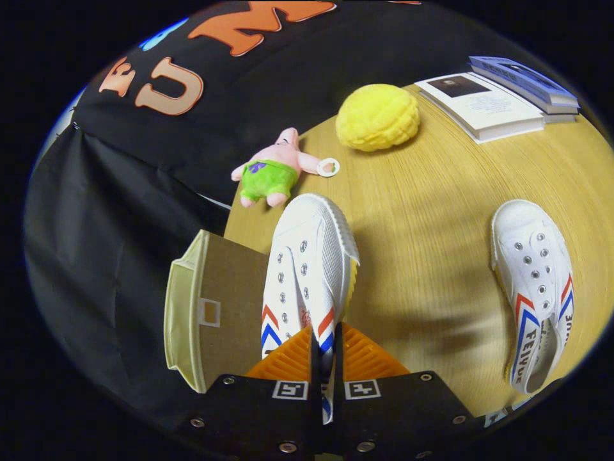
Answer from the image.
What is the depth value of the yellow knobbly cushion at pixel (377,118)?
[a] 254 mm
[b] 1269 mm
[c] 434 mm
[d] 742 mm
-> [a]
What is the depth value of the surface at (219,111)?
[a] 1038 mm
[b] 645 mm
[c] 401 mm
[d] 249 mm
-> [b]
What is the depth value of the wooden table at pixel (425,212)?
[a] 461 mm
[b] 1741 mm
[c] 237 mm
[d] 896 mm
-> [c]
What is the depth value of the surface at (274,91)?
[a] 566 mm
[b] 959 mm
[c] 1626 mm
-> [a]
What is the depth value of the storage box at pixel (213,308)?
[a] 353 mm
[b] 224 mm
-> [b]
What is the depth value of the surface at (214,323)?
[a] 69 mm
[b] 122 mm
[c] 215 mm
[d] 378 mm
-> [c]
